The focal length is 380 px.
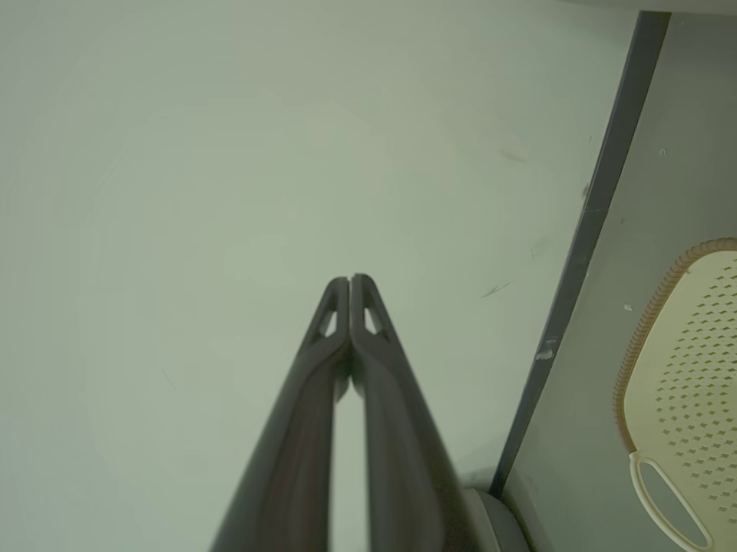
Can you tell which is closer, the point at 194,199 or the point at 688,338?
the point at 688,338

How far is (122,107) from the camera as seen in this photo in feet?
1.35

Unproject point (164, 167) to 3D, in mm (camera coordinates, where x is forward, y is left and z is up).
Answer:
(464, 260, 139)

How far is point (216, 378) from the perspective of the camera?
0.71 meters

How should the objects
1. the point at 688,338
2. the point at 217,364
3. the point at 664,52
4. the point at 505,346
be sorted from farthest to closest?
the point at 505,346 → the point at 217,364 → the point at 664,52 → the point at 688,338

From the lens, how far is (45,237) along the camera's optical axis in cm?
47.9

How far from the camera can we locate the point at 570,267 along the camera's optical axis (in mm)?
694

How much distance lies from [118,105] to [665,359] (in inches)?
26.30

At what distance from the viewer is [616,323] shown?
0.65 meters

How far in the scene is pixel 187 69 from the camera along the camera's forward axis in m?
0.41

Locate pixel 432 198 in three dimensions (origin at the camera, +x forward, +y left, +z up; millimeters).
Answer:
(568, -93, 113)

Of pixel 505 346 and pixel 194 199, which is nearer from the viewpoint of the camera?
pixel 194 199

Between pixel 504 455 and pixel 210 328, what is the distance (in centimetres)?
89.5

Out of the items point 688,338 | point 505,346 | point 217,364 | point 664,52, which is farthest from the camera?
point 505,346

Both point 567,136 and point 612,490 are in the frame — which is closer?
point 567,136

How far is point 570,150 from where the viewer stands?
1.835 ft

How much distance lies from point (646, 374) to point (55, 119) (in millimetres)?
729

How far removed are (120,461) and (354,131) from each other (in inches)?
35.29

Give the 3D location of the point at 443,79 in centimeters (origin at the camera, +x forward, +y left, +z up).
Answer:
(47.0, -9.1, 23.9)

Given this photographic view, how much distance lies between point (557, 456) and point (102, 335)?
3.120 ft

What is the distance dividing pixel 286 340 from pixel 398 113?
1.403 feet

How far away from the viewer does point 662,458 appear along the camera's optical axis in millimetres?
442

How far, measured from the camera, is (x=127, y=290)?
559 millimetres
